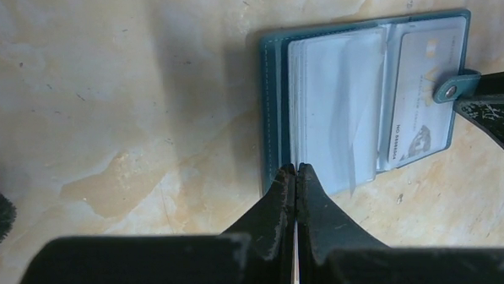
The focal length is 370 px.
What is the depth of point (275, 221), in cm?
8.6
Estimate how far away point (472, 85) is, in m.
0.252
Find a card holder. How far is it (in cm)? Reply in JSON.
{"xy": [354, 119], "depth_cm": 20.9}
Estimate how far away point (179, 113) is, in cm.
16.8
